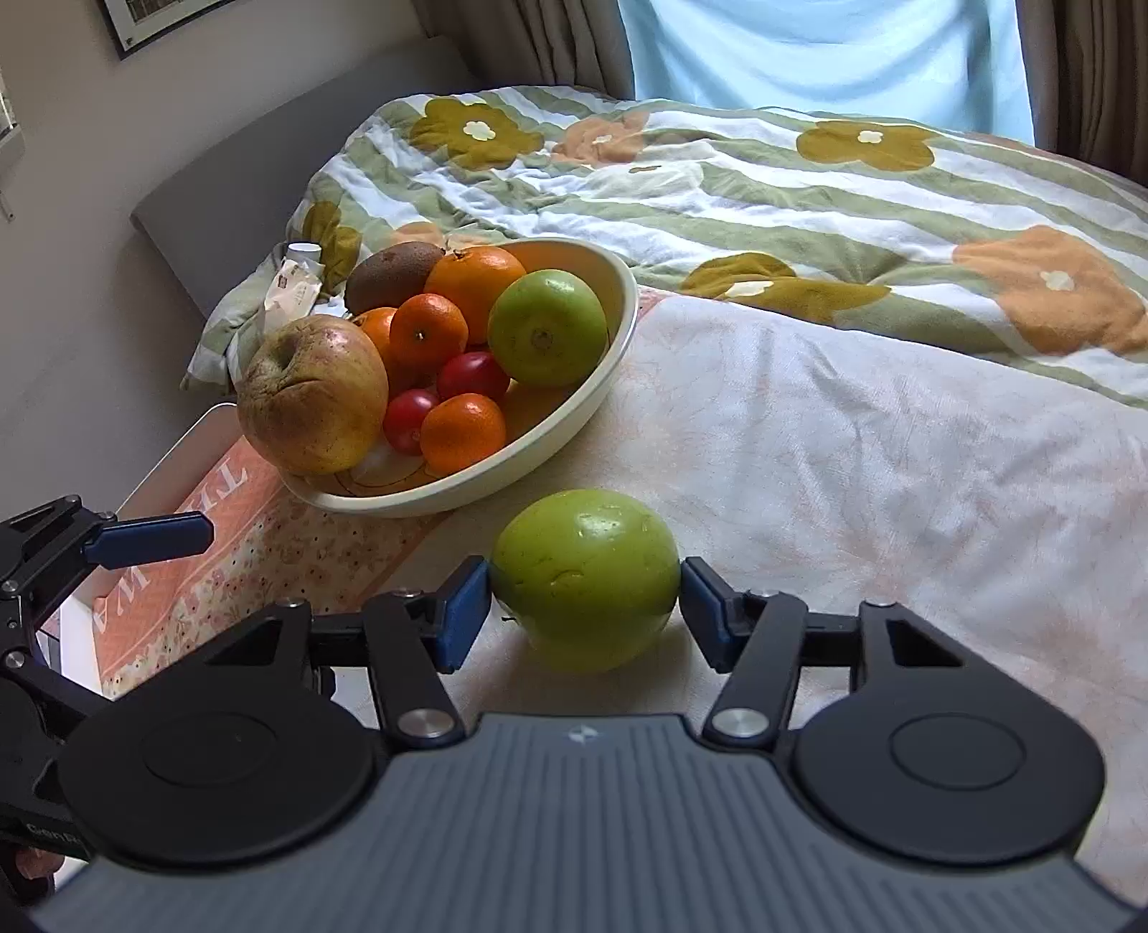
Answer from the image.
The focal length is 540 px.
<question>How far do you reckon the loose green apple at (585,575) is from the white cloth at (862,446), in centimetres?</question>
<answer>12.7 cm</answer>
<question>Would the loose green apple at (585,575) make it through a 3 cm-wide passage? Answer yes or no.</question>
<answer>no</answer>
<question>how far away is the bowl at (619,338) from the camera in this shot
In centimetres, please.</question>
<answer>21.4 cm</answer>
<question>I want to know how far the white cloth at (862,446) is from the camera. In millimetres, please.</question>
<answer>184 mm</answer>
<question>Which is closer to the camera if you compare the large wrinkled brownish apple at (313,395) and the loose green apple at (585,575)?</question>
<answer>the loose green apple</answer>
